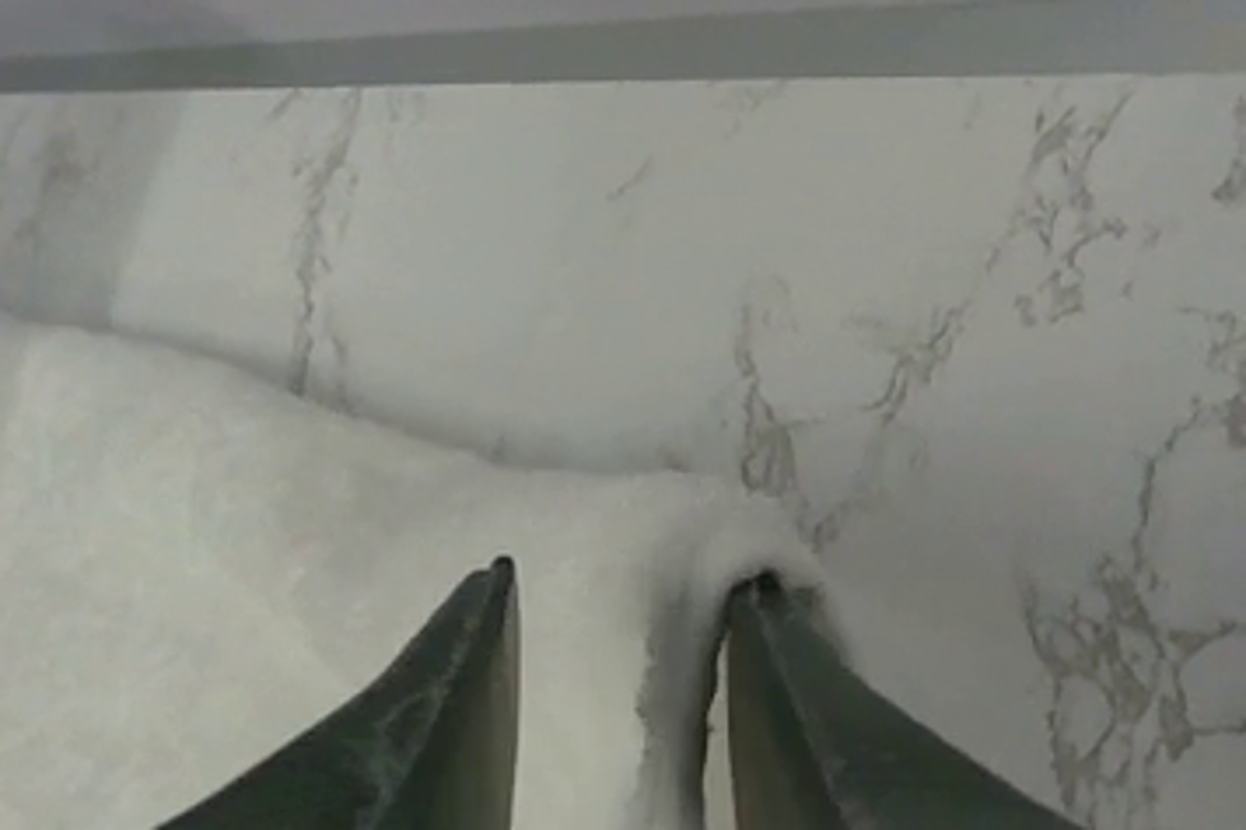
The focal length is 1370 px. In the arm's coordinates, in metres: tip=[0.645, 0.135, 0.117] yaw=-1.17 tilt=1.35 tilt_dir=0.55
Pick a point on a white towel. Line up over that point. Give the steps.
White towel: pixel (159, 555)
Where the gripper would land: (961, 752)
Offset right in the image ~ -0.215 m
Offset up in the image ~ 0.077 m
Image right, in the arm's axes = (cos(yaw), sin(yaw)) = (cos(-1.17), sin(-1.17)) = (0.390, -0.921)
Image up, in the arm's axes = (-sin(yaw), cos(yaw)) = (0.921, 0.390)
Move = offset right * image right + offset up * image up = -0.215 * (0.390, -0.921) + 0.077 * (0.921, 0.390) = (-0.013, 0.228) m
New position = tip + move = (0.645, 0.135) + (-0.013, 0.228) = (0.632, 0.363) m
Length of the move = sqrt((-0.013)**2 + 0.228**2) = 0.228 m
Lined up before moving (within 0.02 m)? 0.228 >= 0.02, so no
